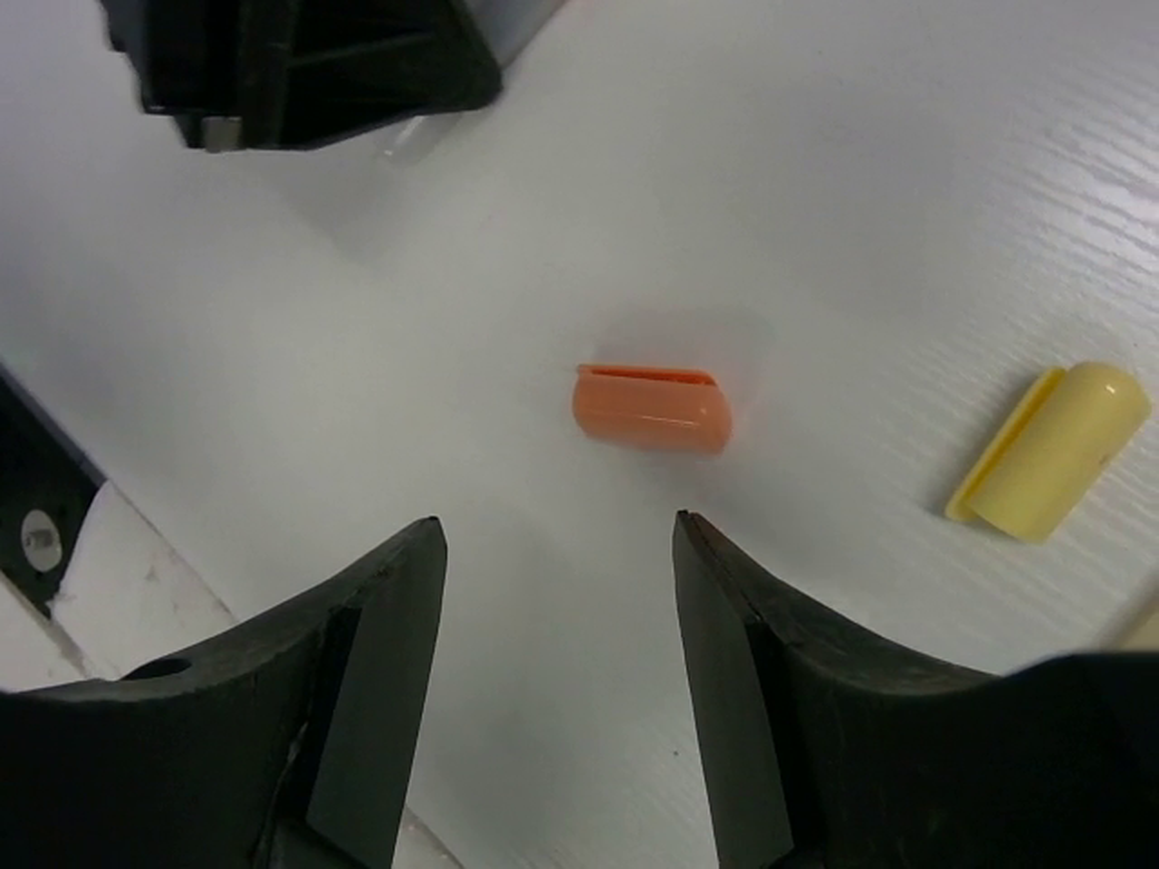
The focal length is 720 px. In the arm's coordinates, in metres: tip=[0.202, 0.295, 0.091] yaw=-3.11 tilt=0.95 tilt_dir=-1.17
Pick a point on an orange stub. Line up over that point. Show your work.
Orange stub: pixel (652, 406)
Spot straight below the gripper: (663, 504)
Gap right in the image ≈ 0.004 m
Gap up in the image ≈ 0.027 m
Image right, in the arm's axes = (cos(yaw), sin(yaw)) = (cos(-3.11), sin(-3.11)) = (-1.000, -0.032)
Image up, in the arm's axes = (-sin(yaw), cos(yaw)) = (0.032, -1.000)
Move = gap right × image right + gap up × image up = 0.004 × (-1.000, -0.032) + 0.027 × (0.032, -1.000) = (-0.003, -0.027) m
Target = tip + move = (0.202, 0.295) + (-0.003, -0.027) = (0.199, 0.268) m
Distance to move = √((-0.003)² + (-0.027)²) = 0.027 m
Lined up already (within 0.02 m)? 0.027 ≥ 0.02, so no
